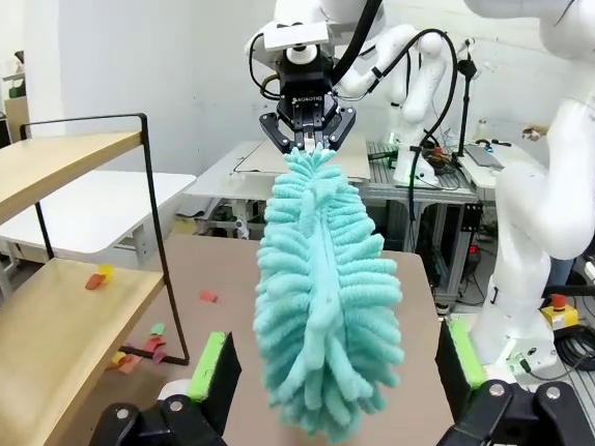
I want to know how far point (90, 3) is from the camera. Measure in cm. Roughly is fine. 149 cm
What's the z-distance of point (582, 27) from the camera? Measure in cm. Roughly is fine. 36 cm
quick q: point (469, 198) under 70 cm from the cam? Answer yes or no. no
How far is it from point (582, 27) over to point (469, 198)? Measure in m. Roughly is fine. 1.31 m
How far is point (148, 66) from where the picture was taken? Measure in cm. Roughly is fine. 221 cm
